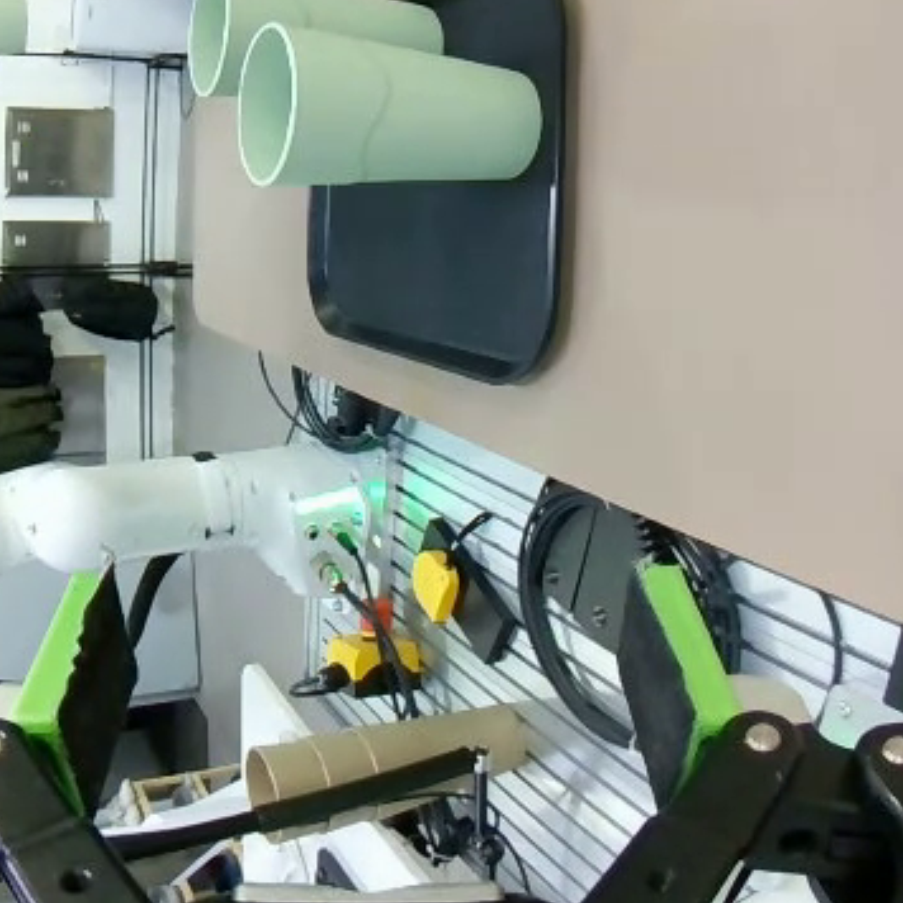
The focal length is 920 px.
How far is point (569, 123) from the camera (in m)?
0.49
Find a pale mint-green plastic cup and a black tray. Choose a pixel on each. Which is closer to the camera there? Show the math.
Pale mint-green plastic cup: pixel (338, 107), depth ≈ 44.9 cm
Black tray: pixel (435, 272), depth ≈ 63.3 cm
Compare the depths: 44.9 < 63.3
Closer: pale mint-green plastic cup
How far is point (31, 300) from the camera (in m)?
3.93
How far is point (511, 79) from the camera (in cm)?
51.1
